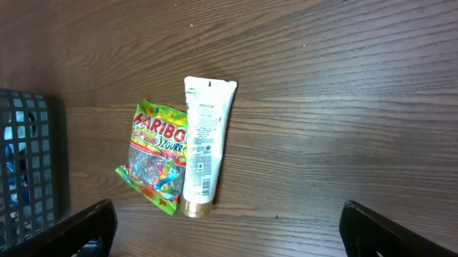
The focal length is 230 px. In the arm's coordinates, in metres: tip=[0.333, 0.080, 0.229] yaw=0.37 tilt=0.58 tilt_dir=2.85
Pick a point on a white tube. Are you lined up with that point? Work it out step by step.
White tube: pixel (209, 92)
Where the gripper would land: (312, 140)
Gap right in the image: about -0.143 m
Gap up in the image: about 0.065 m
Image right, in the arm's axes = (cos(yaw), sin(yaw)) = (cos(0.37), sin(0.37)) = (0.932, 0.362)
Image up, in the arm's axes = (-sin(yaw), cos(yaw)) = (-0.362, 0.932)
Move = gap right * image right + gap up * image up = -0.143 * (0.932, 0.362) + 0.065 * (-0.362, 0.932) = (-0.157, 0.009) m
New position = tip + move = (0.333, 0.080) + (-0.157, 0.009) = (0.176, 0.089) m
Distance to move = sqrt((-0.157)^2 + 0.009^2) = 0.157 m
Lined up (within 0.02 m)? 0.157 >= 0.02, so no
